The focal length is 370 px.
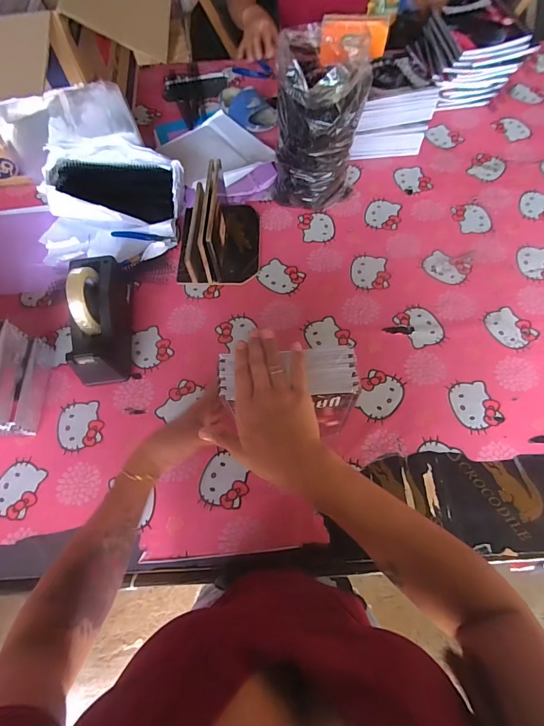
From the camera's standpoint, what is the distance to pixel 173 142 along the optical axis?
0.911 metres

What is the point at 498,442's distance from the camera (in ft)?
1.931

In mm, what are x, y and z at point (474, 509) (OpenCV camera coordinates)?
(297, 215, 546)

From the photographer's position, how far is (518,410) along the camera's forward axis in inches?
23.90

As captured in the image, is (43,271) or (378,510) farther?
(43,271)

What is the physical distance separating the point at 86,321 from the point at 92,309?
0.060 meters

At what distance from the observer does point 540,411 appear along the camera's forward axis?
2.000 ft

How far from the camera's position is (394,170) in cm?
85.3

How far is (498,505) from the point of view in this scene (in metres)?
0.549

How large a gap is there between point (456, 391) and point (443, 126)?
69.2cm

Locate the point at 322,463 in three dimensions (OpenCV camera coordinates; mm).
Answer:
(48, 95, 354)

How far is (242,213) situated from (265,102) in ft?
1.155

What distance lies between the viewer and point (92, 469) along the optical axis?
58.9cm

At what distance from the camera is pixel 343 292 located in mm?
716

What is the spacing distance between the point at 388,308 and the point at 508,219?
1.148 ft

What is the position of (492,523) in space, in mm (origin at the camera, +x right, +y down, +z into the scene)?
(317, 231, 536)

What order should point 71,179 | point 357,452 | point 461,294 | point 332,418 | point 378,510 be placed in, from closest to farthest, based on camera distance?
point 378,510 → point 332,418 → point 357,452 → point 461,294 → point 71,179

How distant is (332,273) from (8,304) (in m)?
0.632

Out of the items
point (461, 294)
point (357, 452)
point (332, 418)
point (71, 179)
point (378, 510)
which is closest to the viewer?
point (378, 510)

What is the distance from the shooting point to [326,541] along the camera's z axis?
0.532 m

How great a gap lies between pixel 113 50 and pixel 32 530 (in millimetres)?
1006

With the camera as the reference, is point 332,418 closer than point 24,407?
Yes
